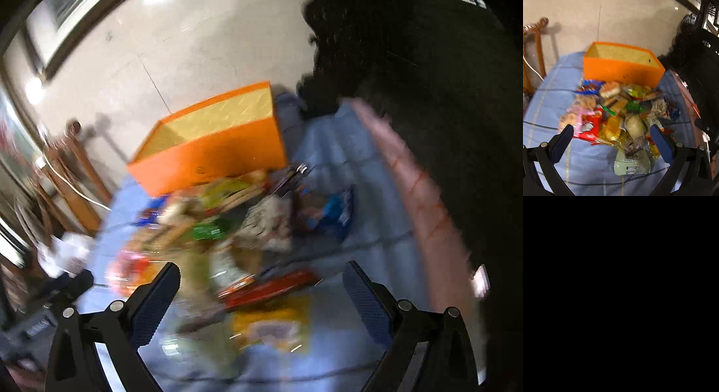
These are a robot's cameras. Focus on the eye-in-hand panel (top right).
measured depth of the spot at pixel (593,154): 222 mm
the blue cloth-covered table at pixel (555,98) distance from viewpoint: 303 mm
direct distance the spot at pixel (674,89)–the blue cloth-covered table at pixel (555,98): 601 mm
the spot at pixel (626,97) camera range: 349 mm
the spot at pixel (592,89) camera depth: 310 mm
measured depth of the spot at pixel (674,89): 479 mm
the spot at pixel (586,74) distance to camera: 358 mm
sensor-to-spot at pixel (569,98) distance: 316 mm
